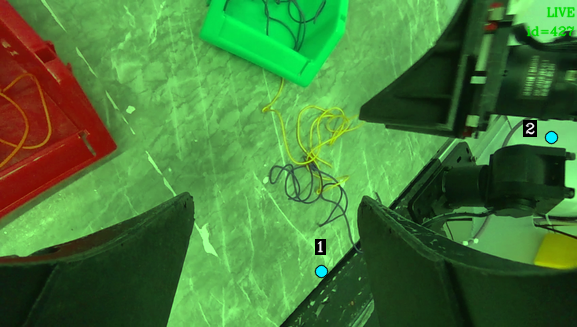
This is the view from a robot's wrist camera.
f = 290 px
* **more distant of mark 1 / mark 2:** mark 2
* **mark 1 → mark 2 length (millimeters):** 578
